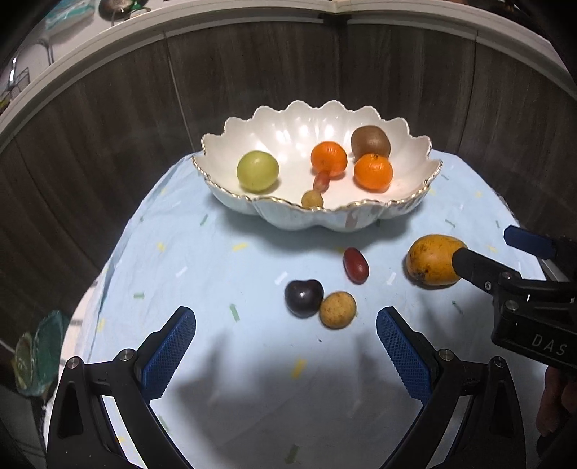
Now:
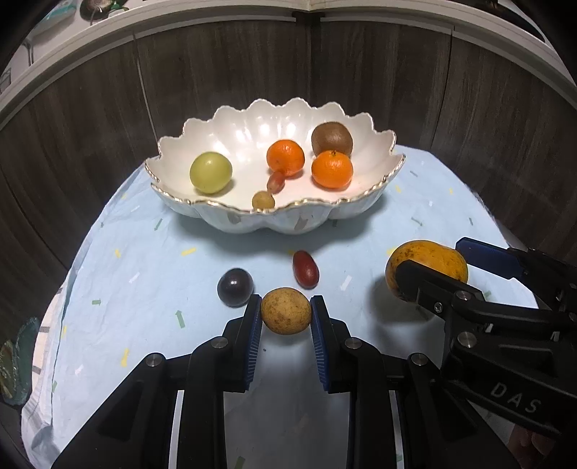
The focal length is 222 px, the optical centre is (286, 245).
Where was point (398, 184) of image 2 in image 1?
[431, 186]
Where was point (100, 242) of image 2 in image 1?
[140, 237]
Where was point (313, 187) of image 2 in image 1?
[356, 188]
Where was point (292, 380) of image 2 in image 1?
[346, 368]
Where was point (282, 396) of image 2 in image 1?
[337, 383]
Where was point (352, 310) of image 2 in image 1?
[398, 303]
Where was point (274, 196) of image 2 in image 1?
[322, 195]
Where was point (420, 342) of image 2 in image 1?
[456, 334]
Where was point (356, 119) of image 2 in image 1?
[392, 123]
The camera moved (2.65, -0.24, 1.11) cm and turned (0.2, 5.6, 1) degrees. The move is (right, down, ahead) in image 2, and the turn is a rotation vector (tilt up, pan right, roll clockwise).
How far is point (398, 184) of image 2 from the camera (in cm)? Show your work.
In image 1: (431, 186)
Lens distortion: too large to triangulate
Estimated depth ≈ 26.5 cm
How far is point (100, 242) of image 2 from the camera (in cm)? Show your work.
In image 1: (140, 237)
Lens distortion: too large to triangulate
Estimated depth ≈ 19.9 cm
